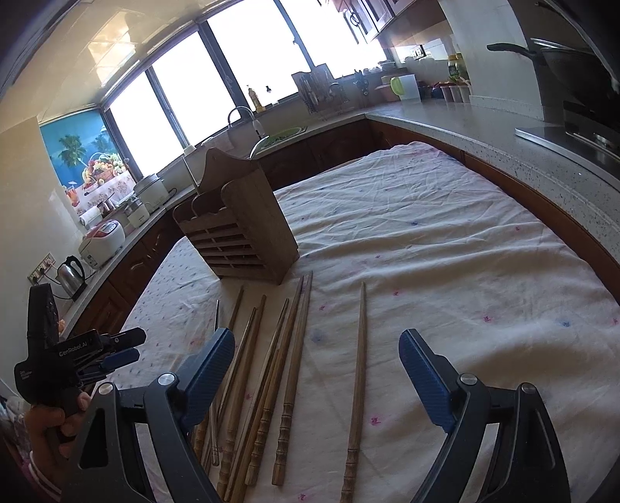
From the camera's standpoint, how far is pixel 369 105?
1.348 meters

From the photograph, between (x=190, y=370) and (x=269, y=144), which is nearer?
(x=190, y=370)

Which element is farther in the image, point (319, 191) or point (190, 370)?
point (319, 191)

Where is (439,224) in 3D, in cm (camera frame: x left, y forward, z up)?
(-15.1, 25.8, 5.0)

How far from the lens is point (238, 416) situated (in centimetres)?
17.2

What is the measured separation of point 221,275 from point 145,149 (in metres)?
2.395

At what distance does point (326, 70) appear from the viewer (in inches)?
48.15

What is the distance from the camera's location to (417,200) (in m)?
0.322

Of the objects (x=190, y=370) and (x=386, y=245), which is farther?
(x=386, y=245)

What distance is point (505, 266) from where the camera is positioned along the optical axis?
17.6cm

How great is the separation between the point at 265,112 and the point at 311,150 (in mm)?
686

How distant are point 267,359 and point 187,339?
0.486 ft

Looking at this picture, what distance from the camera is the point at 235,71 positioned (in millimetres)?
1417

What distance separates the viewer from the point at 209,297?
34.3 centimetres

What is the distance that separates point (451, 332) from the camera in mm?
161

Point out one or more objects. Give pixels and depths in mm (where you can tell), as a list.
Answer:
- wooden holder [248, 236]: 259 mm
- windows [248, 73]

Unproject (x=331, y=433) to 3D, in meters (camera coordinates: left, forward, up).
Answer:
(-0.012, 0.140, -0.119)

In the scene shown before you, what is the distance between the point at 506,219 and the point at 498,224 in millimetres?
19
